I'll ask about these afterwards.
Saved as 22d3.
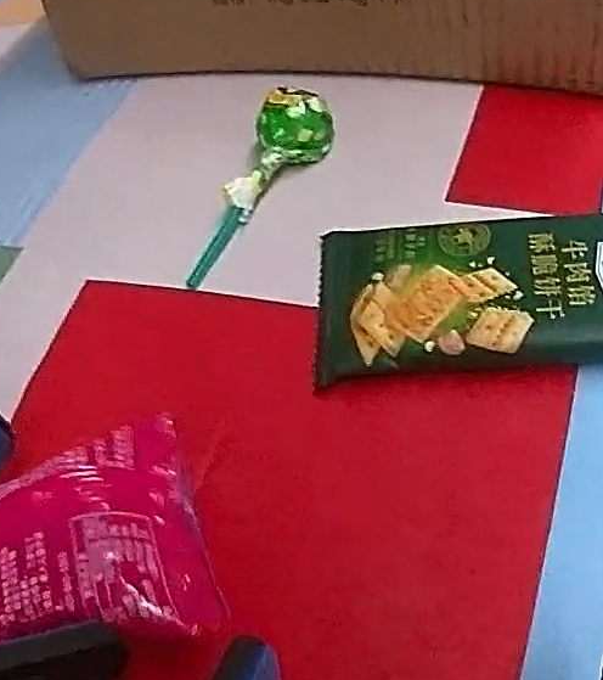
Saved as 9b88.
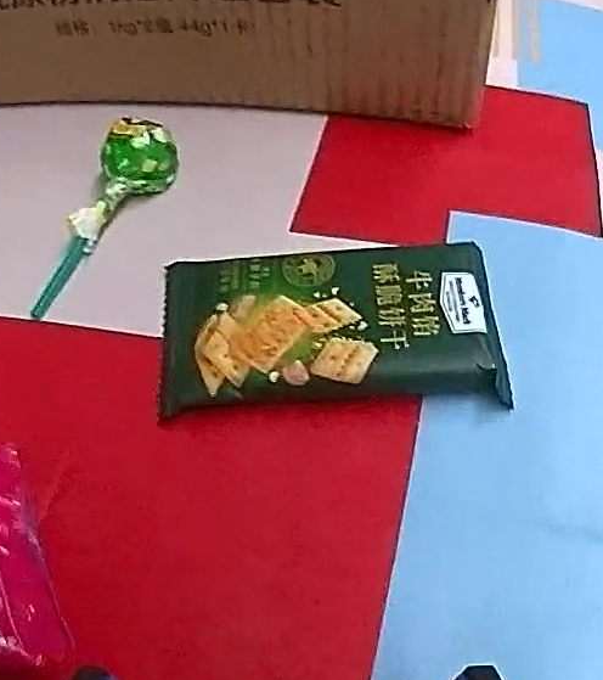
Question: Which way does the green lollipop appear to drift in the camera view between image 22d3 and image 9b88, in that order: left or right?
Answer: left

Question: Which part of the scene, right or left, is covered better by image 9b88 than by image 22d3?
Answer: right

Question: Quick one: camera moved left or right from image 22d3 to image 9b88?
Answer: right

